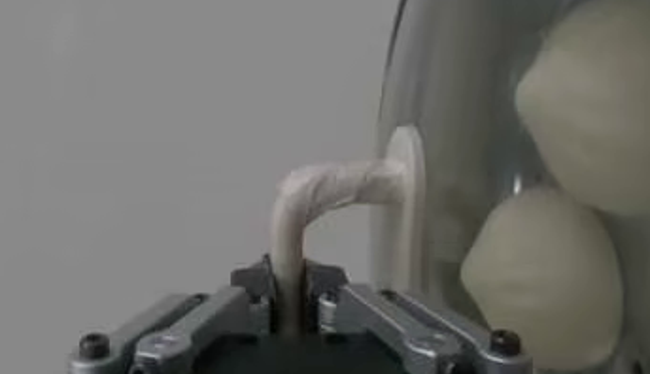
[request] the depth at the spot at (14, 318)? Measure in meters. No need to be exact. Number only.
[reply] 0.46
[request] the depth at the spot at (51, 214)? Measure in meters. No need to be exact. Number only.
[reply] 0.46
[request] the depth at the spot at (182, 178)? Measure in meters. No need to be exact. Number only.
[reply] 0.47
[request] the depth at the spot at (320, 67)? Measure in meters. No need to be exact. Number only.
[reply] 0.48
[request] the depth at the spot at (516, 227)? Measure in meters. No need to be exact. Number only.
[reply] 0.27
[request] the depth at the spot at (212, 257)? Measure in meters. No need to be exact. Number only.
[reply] 0.48
